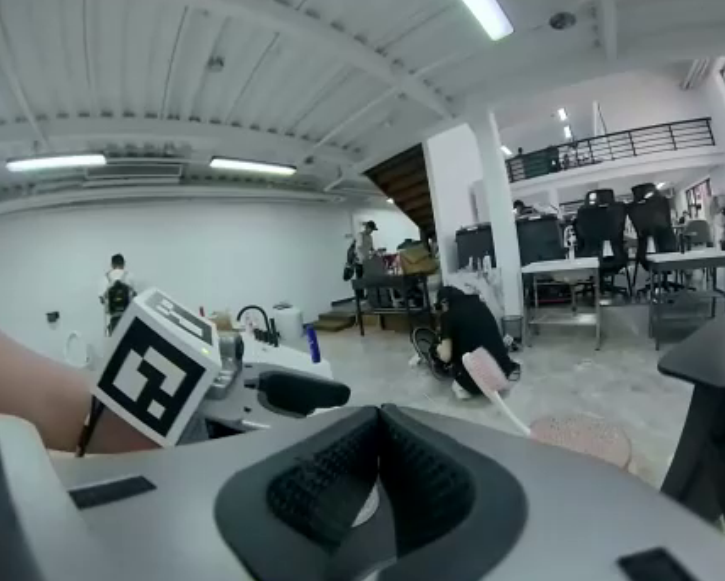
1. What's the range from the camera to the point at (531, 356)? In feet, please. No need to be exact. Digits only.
7
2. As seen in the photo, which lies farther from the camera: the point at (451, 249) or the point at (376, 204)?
point at (376, 204)
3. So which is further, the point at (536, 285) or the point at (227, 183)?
point at (227, 183)
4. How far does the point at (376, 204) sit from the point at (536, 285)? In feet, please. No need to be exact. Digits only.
13
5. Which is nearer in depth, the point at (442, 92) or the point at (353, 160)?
point at (442, 92)
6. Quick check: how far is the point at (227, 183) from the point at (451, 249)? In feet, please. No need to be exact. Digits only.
13
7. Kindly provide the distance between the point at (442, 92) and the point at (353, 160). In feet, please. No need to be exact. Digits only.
6
